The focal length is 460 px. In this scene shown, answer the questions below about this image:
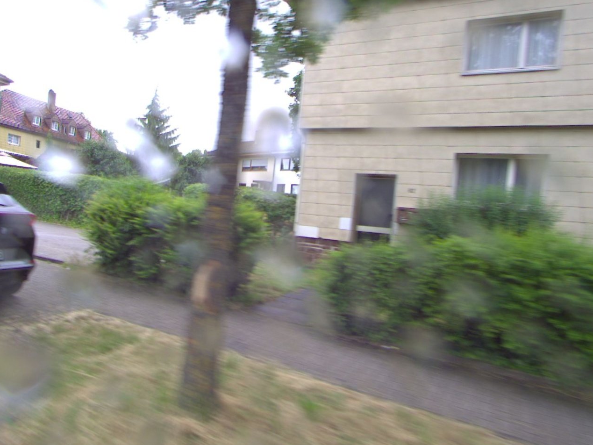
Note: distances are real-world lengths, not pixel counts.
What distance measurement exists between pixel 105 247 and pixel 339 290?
3797mm

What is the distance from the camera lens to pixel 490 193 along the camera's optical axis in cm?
830

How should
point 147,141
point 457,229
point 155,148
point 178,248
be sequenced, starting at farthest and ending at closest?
1. point 147,141
2. point 155,148
3. point 457,229
4. point 178,248

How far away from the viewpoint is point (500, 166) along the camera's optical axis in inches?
402

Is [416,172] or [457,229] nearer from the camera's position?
[457,229]

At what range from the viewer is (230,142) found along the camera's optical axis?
2799 mm

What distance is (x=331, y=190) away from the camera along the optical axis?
11190 mm

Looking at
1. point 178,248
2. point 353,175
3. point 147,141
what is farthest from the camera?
point 147,141

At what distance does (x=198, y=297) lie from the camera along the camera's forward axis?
659cm

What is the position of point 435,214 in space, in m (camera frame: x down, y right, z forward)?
(-0.13, 2.40, 8.44)

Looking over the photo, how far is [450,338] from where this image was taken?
529cm

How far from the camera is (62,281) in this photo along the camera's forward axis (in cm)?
641

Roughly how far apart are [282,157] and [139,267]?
141ft

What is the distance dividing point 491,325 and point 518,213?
11.3 feet

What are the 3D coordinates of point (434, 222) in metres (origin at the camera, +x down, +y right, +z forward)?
(0.00, 2.37, 8.40)

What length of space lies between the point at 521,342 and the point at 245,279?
11.0 feet

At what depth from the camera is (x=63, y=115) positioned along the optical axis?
196ft

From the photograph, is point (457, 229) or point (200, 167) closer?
point (457, 229)

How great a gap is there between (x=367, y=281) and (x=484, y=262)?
1237mm

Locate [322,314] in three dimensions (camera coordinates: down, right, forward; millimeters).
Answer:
(1174, 327, 6188)

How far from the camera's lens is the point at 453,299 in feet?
16.7

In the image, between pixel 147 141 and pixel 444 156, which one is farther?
pixel 147 141

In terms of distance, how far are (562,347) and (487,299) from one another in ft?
2.54
